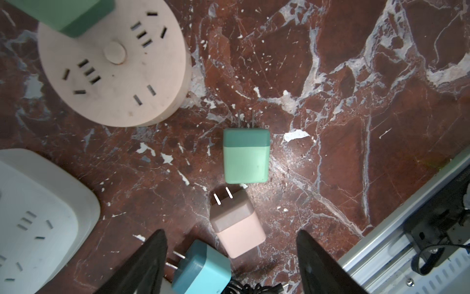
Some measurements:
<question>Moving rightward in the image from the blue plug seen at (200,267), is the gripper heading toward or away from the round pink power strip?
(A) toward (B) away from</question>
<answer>(B)</answer>
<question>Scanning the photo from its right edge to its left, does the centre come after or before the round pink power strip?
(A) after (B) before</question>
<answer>(B)</answer>
